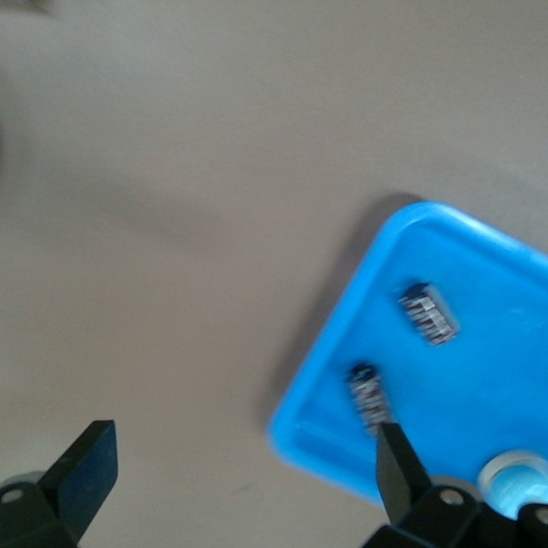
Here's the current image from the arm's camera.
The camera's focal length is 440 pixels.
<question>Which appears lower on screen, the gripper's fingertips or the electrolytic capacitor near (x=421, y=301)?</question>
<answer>The gripper's fingertips</answer>
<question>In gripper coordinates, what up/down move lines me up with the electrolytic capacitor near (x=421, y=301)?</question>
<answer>Up 0.027 metres</answer>
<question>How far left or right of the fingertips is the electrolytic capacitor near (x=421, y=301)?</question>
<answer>Right 0.127 metres</answer>
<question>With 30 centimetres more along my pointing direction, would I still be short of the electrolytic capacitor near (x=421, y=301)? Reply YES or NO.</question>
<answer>NO</answer>
